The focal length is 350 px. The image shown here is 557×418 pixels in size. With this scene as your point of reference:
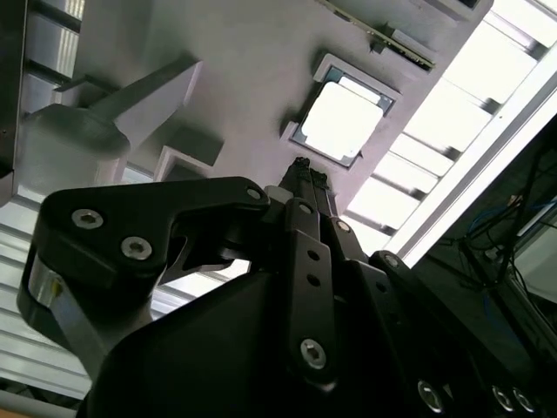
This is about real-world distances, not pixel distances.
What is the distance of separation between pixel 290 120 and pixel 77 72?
148mm

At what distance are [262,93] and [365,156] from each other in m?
0.087

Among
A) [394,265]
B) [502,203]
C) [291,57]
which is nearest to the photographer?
[394,265]

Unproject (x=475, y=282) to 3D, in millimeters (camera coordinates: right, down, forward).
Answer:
(584, 221, 1007)

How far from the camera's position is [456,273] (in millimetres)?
1024

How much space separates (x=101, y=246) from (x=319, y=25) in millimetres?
193

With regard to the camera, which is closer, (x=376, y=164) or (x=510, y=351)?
(x=376, y=164)

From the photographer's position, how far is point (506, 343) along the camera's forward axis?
1.599m

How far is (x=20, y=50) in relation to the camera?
21.3 cm

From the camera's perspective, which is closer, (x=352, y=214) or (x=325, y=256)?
(x=325, y=256)

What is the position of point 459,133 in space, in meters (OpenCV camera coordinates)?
(0.131, -0.053, 0.247)

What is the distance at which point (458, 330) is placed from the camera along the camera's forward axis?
95mm

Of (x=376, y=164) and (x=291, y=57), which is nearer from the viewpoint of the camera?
(x=291, y=57)

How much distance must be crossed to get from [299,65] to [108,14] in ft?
0.403

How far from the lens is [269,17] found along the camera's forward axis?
0.682 feet

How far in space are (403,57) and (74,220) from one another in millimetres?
190

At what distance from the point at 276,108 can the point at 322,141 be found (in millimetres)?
39

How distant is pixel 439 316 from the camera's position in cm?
9.8

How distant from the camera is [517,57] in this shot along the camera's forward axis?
219 mm

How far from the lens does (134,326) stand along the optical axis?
0.224 ft

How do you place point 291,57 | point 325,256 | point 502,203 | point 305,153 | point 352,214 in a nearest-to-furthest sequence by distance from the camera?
point 325,256 → point 291,57 → point 305,153 → point 352,214 → point 502,203

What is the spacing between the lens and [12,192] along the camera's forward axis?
271 mm

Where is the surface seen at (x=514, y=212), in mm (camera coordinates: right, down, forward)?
(765, 15, 1100)
